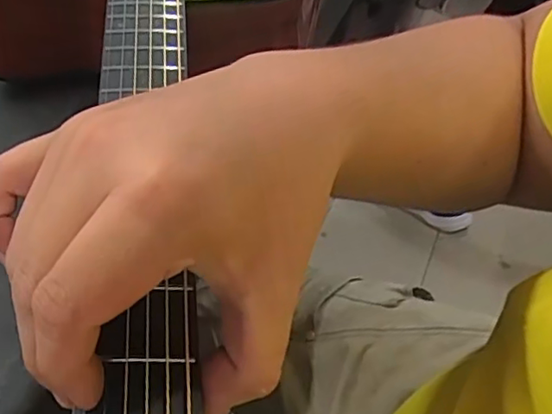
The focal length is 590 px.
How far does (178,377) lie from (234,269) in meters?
0.053

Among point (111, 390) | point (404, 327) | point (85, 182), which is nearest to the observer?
point (85, 182)

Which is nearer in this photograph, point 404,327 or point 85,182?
point 85,182

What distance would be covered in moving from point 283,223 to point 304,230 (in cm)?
1.2

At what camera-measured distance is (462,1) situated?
2.058 m

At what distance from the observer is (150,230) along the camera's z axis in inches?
6.55

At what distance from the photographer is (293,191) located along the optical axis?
21.3 centimetres

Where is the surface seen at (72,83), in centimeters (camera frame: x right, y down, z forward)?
(-18.4, -11.2, 50.9)

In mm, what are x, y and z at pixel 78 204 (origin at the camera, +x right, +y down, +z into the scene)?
(-61, -1, 176)

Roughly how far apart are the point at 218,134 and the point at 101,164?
40 millimetres

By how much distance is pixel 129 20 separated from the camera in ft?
1.244

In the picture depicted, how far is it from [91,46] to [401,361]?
0.386 meters

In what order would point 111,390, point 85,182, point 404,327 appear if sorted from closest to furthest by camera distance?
point 85,182 → point 111,390 → point 404,327

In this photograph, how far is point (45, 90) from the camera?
507mm

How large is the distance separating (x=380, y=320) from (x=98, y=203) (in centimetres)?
42.4

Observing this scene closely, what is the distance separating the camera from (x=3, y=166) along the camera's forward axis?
0.206 metres

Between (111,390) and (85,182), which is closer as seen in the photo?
(85,182)

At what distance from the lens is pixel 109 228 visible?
0.166 metres

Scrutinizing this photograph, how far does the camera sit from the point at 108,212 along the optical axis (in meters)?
0.167

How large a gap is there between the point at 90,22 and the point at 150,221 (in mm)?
390

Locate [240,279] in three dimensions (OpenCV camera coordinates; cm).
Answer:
(-1.3, 2.4, 20.0)

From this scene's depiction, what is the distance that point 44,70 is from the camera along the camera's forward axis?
20.65 inches
